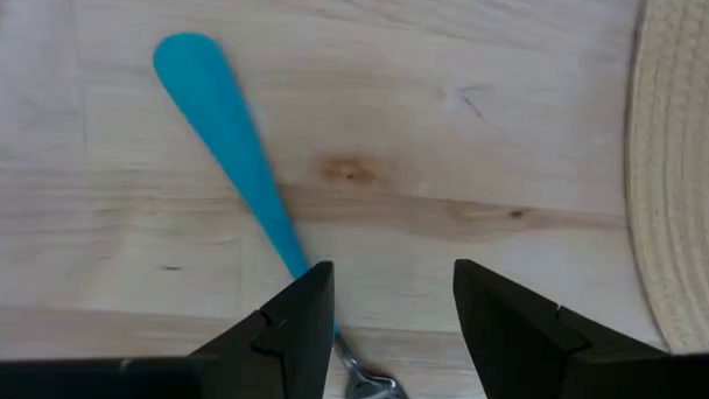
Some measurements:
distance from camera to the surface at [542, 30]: 4 inches
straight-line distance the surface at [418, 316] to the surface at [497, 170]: 2 inches
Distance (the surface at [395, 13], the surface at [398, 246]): 3 inches
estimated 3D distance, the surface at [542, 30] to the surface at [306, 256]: 4 inches
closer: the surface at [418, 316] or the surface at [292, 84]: the surface at [292, 84]
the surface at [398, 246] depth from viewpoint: 5 inches
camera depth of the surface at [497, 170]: 5 inches
